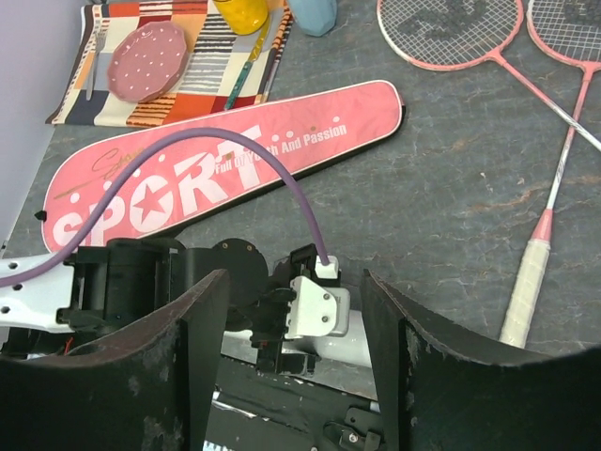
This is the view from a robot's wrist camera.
The remaining forward travel before the fingers are even with the white tube at pixel 349,348 is nine centimetres.
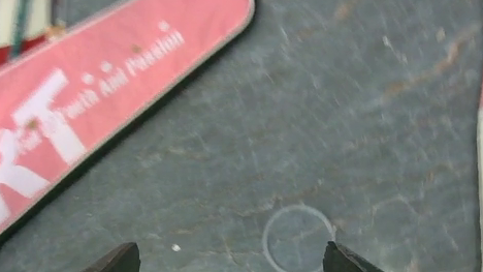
The remaining forward travel before the fingers are even with the pink SPORT bag at pixel 1,143 is twenty-seven centimetres.
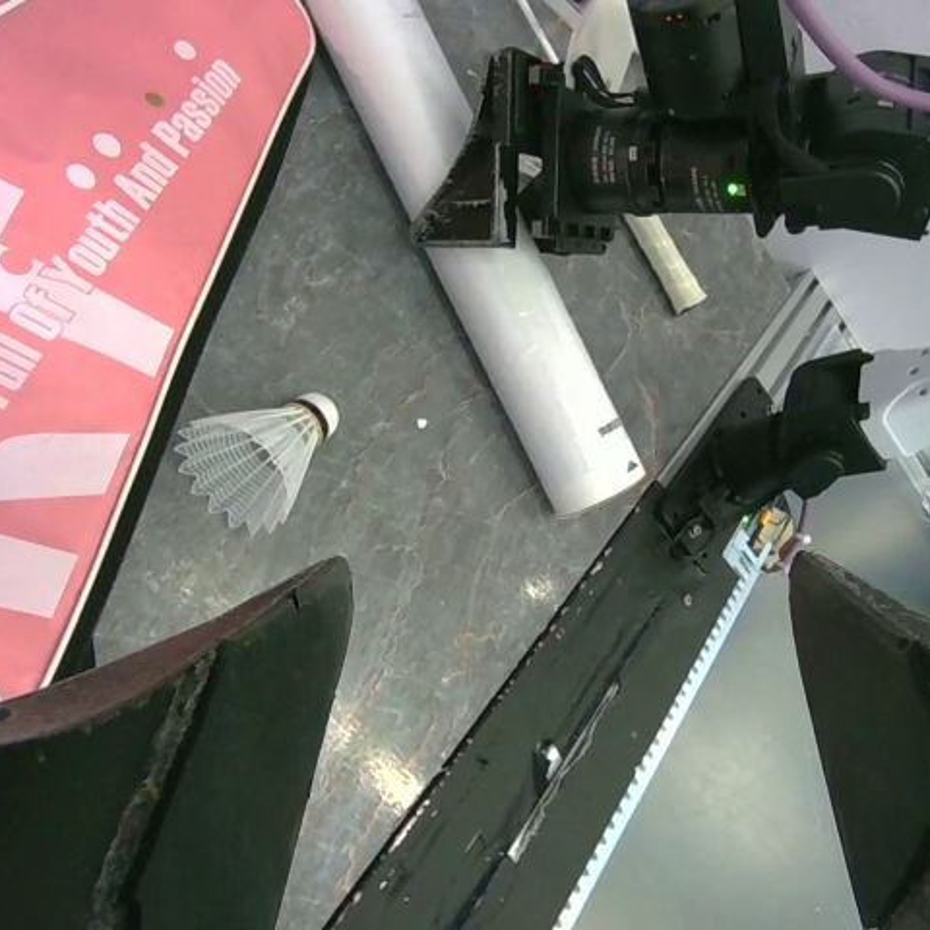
The remaining forward travel before the fingers are even with the white tube at pixel 382,47 is forty centimetres.
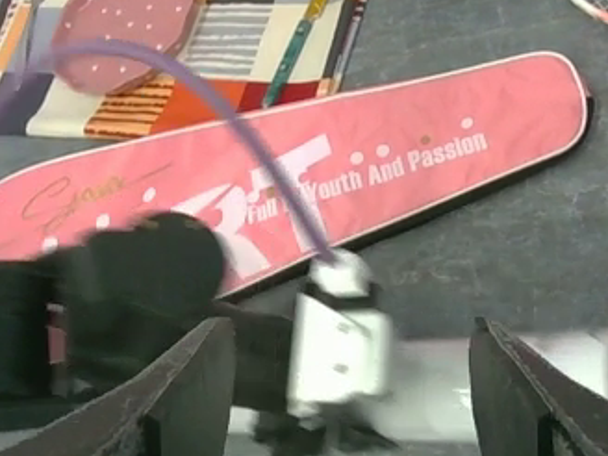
The remaining forward travel before the fingers are even with the white tube at pixel 427,403 is twelve centimetres.
